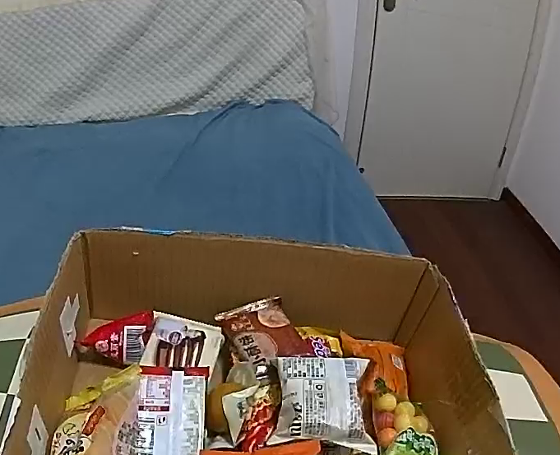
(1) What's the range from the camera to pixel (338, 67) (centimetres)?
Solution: 180.9 centimetres
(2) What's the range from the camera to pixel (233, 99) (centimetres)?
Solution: 165.8 centimetres
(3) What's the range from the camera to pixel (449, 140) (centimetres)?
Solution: 213.3 centimetres
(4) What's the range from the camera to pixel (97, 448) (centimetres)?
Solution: 30.0 centimetres
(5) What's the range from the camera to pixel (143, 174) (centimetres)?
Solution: 129.3 centimetres
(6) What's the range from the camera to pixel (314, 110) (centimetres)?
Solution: 182.8 centimetres
